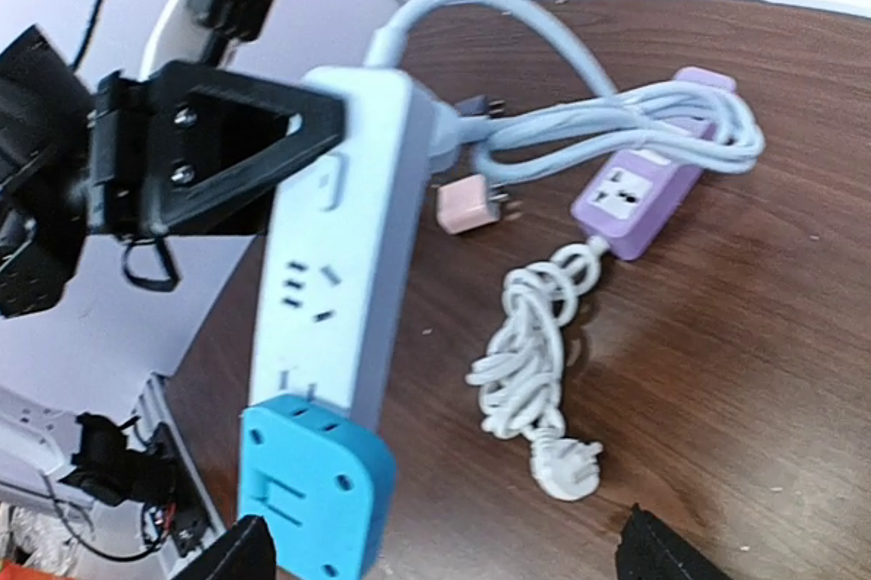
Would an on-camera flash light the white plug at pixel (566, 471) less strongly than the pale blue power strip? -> Yes
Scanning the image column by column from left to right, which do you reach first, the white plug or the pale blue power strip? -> The pale blue power strip
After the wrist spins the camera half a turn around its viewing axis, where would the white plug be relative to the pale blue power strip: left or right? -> Left
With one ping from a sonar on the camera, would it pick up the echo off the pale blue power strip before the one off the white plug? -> Yes
